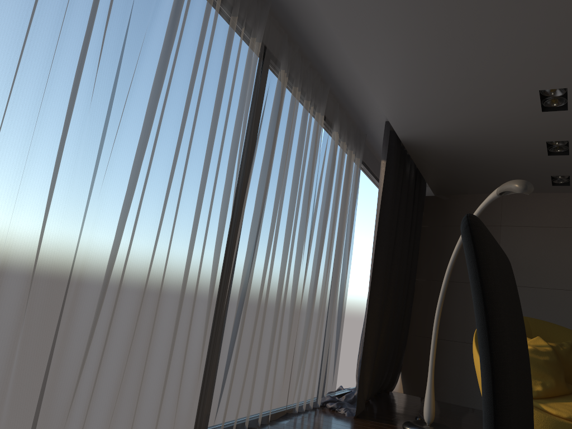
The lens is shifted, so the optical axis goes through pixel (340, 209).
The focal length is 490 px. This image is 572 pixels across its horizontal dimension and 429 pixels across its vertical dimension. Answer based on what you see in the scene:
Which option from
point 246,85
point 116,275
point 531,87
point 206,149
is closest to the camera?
point 116,275

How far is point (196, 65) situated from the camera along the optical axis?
2488 mm

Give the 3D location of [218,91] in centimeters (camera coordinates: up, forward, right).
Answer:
(65, 269, -67)

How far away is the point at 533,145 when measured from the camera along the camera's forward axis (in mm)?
4396

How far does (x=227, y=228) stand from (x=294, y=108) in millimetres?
1145

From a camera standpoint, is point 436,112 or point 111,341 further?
point 436,112

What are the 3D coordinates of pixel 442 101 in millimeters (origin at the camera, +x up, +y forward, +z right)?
(829, 3785, 792)

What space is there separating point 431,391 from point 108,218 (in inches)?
114

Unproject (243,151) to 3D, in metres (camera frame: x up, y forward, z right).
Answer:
(0.36, 3.03, -0.59)

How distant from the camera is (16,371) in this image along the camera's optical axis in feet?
5.63

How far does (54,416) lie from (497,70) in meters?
3.05

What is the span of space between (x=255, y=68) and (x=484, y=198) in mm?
3839

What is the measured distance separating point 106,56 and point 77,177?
53 centimetres

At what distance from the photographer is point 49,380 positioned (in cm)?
184

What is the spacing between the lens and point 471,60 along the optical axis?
3.17m

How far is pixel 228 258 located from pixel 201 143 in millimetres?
709

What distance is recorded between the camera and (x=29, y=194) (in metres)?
1.73

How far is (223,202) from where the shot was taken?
2787mm

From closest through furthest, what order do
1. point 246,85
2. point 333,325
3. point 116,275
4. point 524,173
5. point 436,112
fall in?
point 116,275 → point 246,85 → point 436,112 → point 333,325 → point 524,173

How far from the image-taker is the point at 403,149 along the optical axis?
17.4 feet

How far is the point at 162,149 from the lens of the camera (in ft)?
7.75

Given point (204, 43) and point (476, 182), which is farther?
point (476, 182)

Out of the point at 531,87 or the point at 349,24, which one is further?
the point at 531,87
